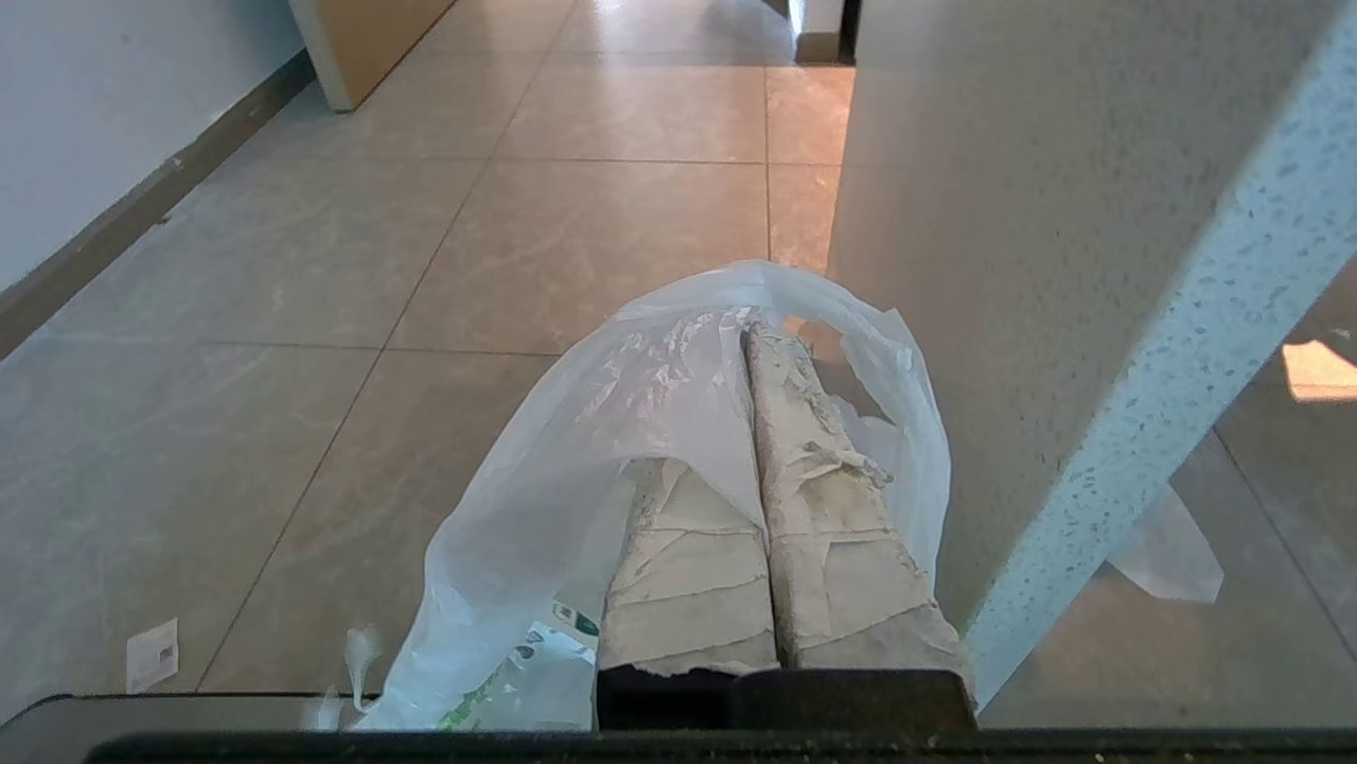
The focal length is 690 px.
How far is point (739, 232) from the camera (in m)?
1.280
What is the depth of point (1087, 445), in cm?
24.4
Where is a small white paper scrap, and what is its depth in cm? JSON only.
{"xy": [152, 654], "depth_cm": 74.3}
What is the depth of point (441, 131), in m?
1.597
